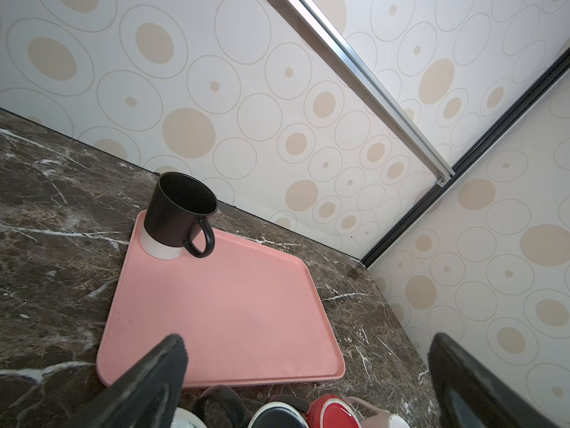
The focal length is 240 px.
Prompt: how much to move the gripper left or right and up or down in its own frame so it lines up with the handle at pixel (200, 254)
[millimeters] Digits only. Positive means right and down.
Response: (-153, 128)

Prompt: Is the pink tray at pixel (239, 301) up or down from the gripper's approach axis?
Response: down

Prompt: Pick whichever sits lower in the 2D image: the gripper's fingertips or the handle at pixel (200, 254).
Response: the gripper's fingertips

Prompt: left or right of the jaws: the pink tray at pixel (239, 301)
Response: left

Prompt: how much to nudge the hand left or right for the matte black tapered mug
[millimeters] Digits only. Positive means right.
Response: -178

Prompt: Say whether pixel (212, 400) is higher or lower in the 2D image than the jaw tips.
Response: lower

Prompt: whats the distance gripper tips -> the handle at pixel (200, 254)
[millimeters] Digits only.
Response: 304

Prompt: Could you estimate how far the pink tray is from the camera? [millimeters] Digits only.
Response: 411

